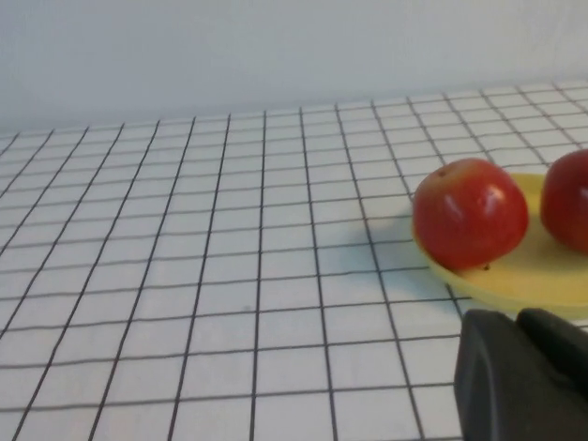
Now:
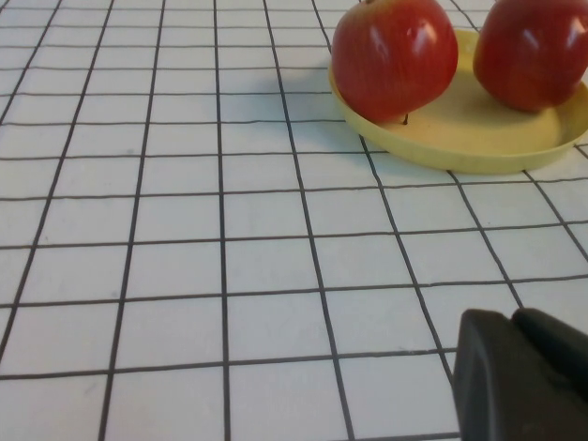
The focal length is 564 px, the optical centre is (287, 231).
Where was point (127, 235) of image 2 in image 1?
[250, 387]
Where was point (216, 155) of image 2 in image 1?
[318, 307]
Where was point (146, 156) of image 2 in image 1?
[260, 311]
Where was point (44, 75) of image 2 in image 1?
[173, 241]
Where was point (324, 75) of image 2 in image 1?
[408, 224]
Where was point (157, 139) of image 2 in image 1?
[267, 294]
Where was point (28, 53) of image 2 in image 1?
[159, 220]
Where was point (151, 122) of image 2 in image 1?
[262, 278]
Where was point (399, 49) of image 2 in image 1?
[473, 213]
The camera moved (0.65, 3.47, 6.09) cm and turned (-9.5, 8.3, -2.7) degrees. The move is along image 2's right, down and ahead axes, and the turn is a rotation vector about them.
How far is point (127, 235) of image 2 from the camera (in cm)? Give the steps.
Match in image 1: (250, 387)
Lens distortion: small
Corrected for the turn = (250, 387) rotated by (9.5, -8.3, 2.7) degrees = (164, 288)
Disparity in y = 288 - 235 = 53 px
Pixels from centre = 288 - 231 = 57 px
Depth = (focal length · move down - pixels from centre · move ahead) / disparity = (564 · 3.47 - 57 · 6.09) / 53 = (1957.08 - 347.13) / 53 = 1609.95 / 53 = 30.4 cm
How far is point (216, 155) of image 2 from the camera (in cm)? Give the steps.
Match in image 1: (318, 307)
Lens distortion: small
Corrected for the turn = (318, 307) rotated by (9.5, -8.3, 2.7) degrees = (235, 212)
Disparity in y = 212 - 155 = 57 px
Pixels from centre = 212 - 231 = -19 px
Depth = (focal length · move down - pixels from centre · move ahead) / disparity = (564 · 3.47 - (-19) · 6.09) / 57 = (1957.08 - (-115.71)) / 57 = 2072.79 / 57 = 36.4 cm
